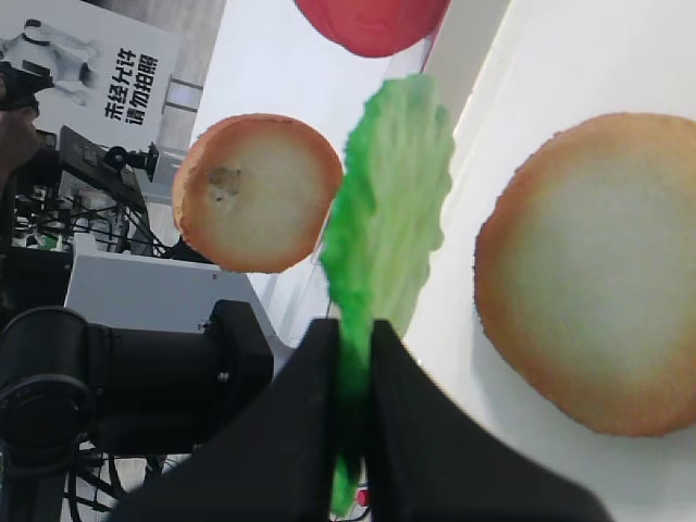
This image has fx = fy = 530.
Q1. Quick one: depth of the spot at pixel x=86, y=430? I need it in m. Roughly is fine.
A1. 0.37

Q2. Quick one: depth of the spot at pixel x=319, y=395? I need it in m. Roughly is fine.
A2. 0.08

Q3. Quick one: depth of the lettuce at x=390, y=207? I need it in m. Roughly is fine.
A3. 0.12

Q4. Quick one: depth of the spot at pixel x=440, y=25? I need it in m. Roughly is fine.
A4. 0.23

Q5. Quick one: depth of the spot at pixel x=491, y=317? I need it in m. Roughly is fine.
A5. 0.19

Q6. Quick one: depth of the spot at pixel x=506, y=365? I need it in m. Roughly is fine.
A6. 0.21

